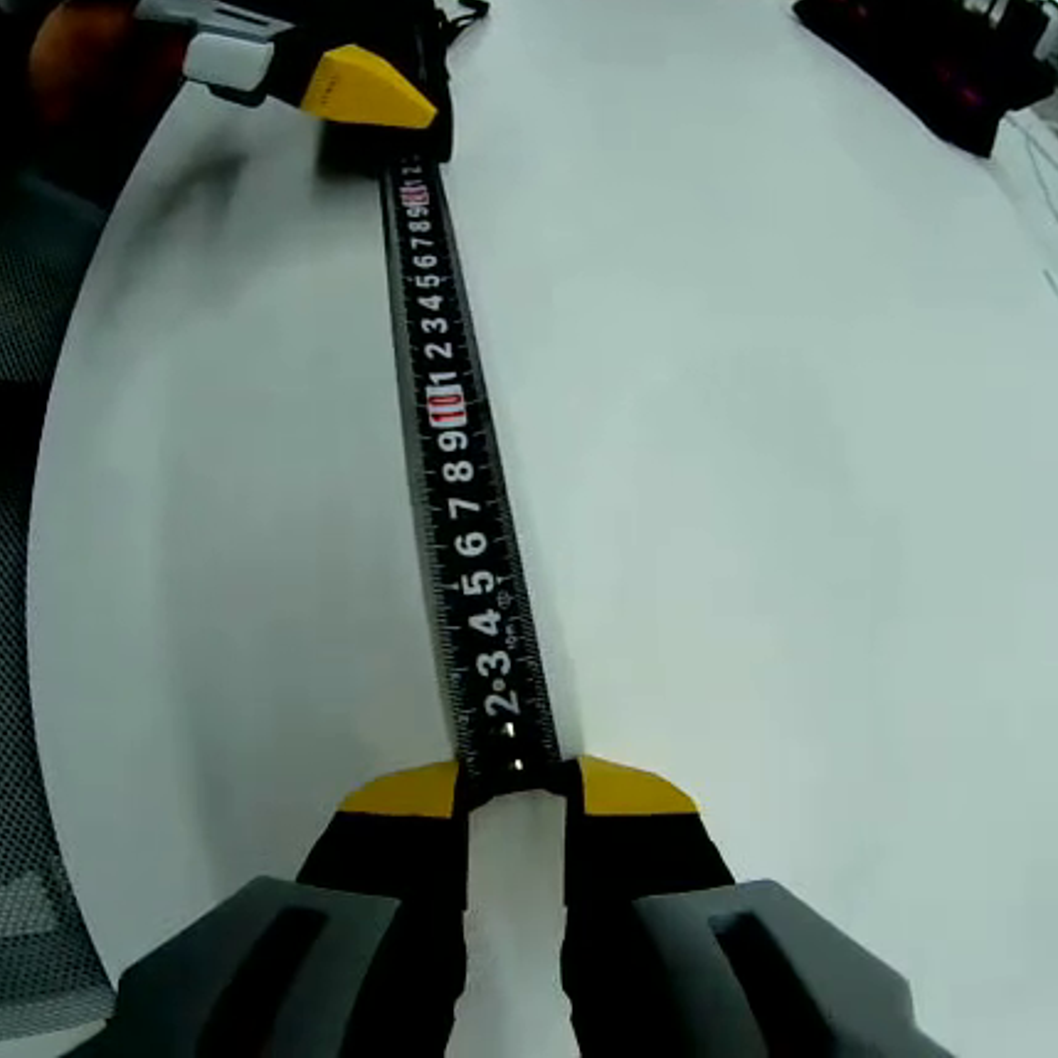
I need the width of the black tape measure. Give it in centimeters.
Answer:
2.2 centimeters
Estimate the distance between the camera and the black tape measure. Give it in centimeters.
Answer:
11.6 centimeters
